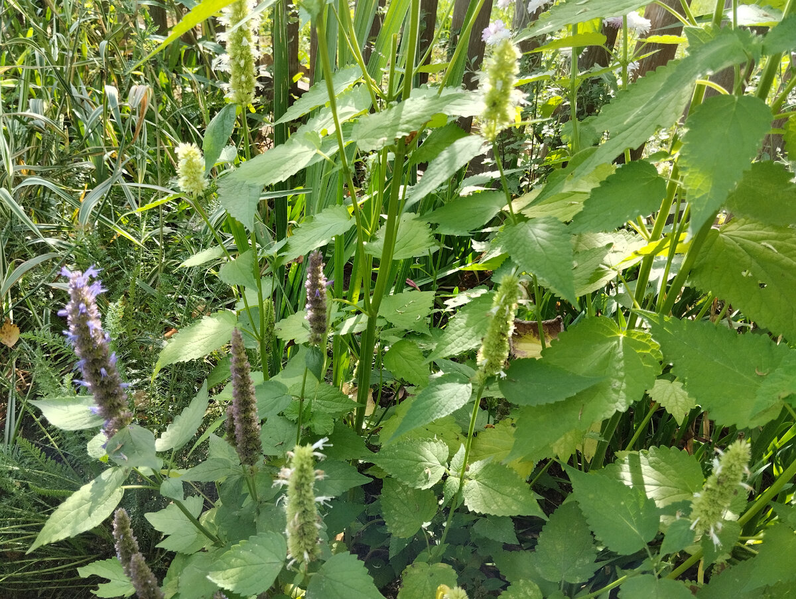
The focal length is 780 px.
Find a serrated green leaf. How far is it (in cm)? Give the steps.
Location: (656, 99)
Endpoints: (538, 199), (741, 30)
Size in the image = √((741 - 538)² + (199 - 30)²) = 264 px
True size ≈ 12.6 cm
Distance from the camera = focal length · true size / size in the image = 780 · 12.6 / 264 = 37.2 cm
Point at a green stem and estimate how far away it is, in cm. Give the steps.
Location: (465, 462)
Endpoints: (442, 544), (484, 378)
Size in the image = √((484 - 442)² + (544 - 378)²) = 171 px
True size ≈ 10.1 cm
Distance from the camera = focal length · true size / size in the image = 780 · 10.1 / 171 = 46.1 cm
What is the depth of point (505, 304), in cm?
38.9
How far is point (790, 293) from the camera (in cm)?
40.9
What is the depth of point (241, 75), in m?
0.469
